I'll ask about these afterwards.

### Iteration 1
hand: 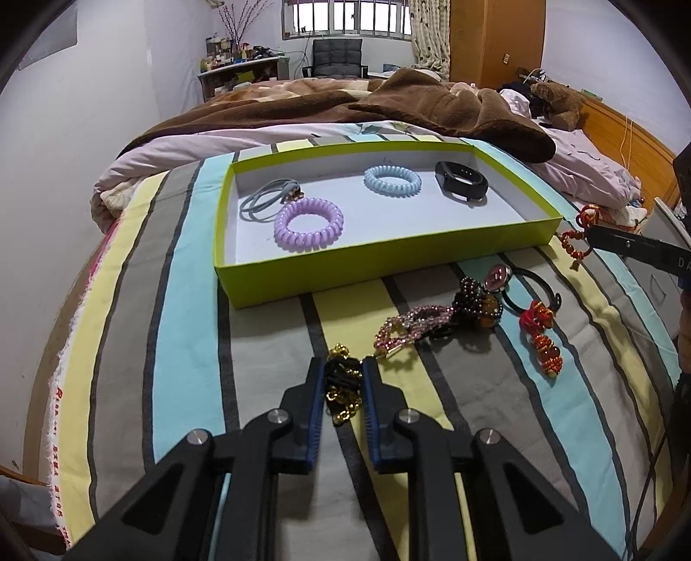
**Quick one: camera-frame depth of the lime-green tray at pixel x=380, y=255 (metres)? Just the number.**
0.146


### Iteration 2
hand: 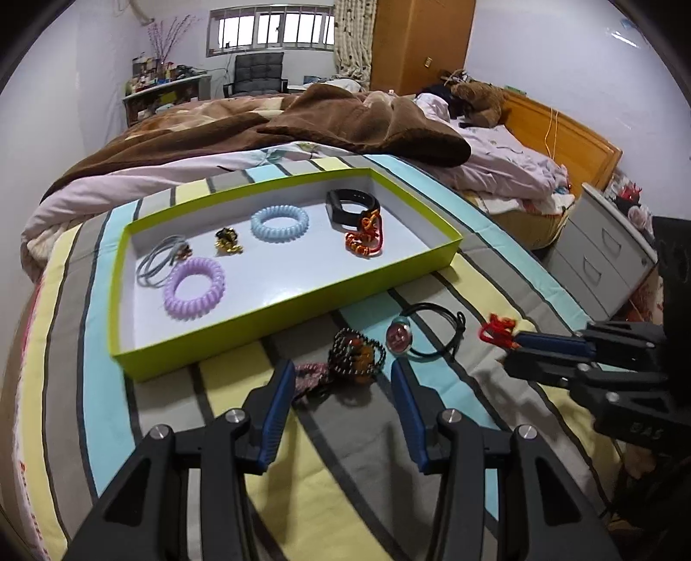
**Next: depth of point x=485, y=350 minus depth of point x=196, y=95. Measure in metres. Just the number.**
-1.334

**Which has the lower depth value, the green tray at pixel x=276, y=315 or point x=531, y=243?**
green tray at pixel x=276, y=315


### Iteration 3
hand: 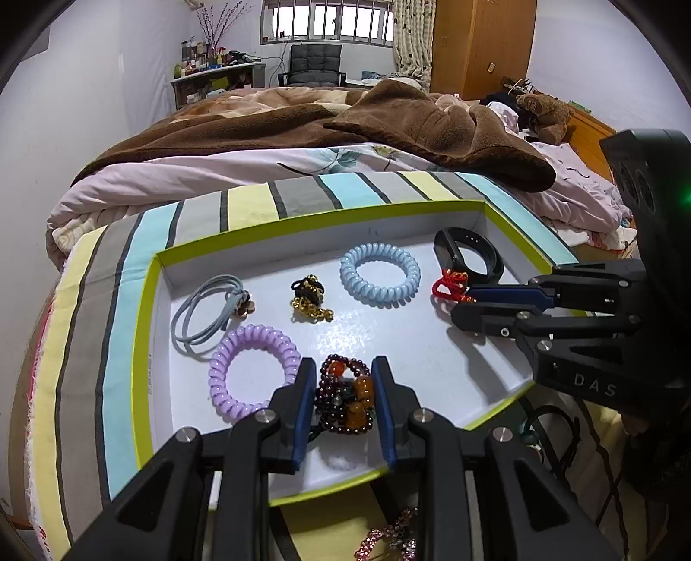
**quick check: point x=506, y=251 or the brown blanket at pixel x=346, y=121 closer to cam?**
point x=506, y=251

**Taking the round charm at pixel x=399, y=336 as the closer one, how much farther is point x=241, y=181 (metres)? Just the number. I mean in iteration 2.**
0.130

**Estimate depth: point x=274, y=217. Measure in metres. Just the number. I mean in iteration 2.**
0.251

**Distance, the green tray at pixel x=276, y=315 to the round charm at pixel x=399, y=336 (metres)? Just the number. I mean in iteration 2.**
0.080

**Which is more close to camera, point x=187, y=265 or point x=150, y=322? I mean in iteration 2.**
point x=150, y=322

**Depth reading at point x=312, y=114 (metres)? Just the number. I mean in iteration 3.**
0.563

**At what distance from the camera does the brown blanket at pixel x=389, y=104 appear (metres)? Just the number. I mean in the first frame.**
0.528

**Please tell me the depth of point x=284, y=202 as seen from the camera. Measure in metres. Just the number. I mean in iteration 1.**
0.214

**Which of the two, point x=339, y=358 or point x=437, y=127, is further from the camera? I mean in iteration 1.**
point x=437, y=127

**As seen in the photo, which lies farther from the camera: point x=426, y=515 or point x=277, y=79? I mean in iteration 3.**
point x=277, y=79

